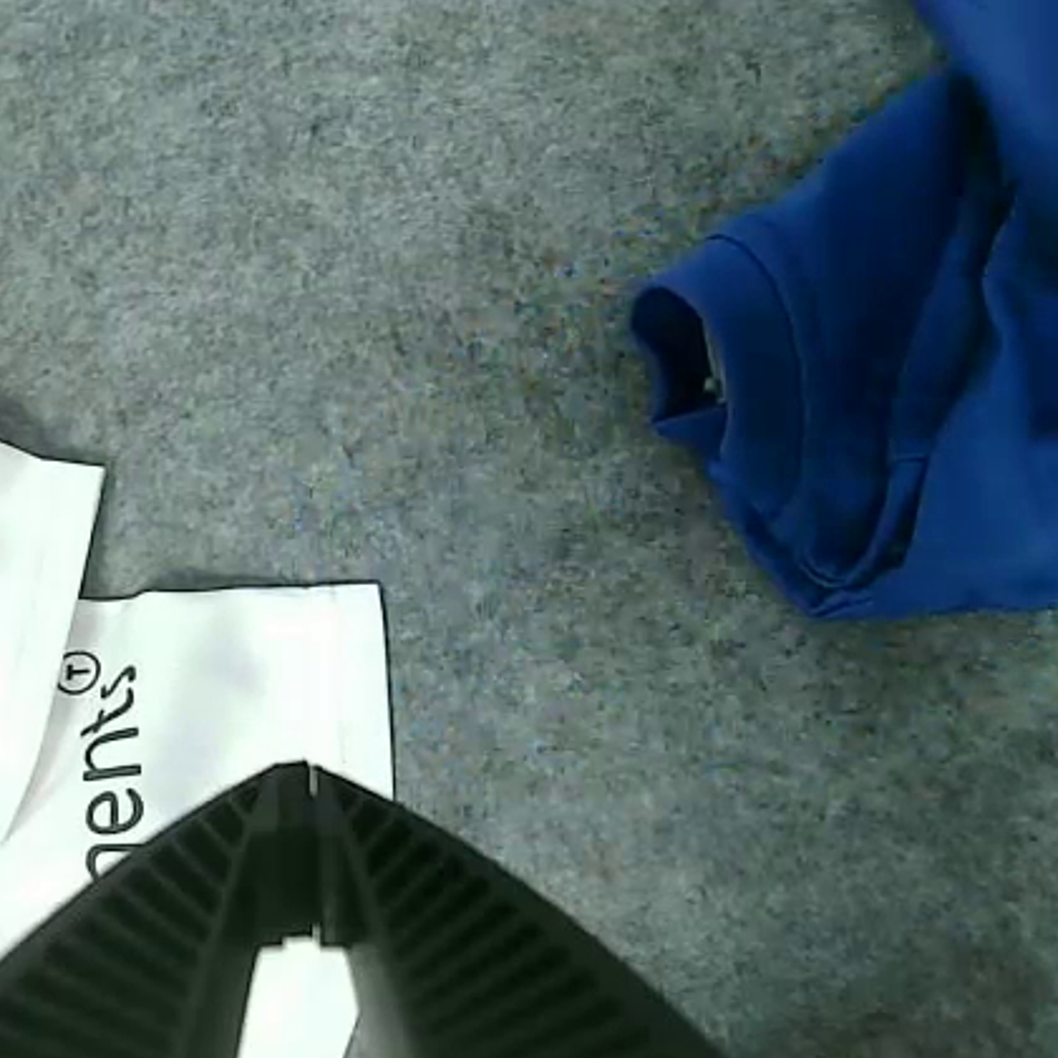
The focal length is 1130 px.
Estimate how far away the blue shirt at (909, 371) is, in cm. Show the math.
True size ≈ 11.4 cm
Edges: (909, 89), (909, 613)
Apparent size = 613 − 89 = 524 px
Distance = focal length × true size ÷ apparent size = 1130 × 11.4 ÷ 524 = 24.6 cm
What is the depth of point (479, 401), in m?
0.28
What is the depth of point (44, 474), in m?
0.29
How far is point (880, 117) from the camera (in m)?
0.25
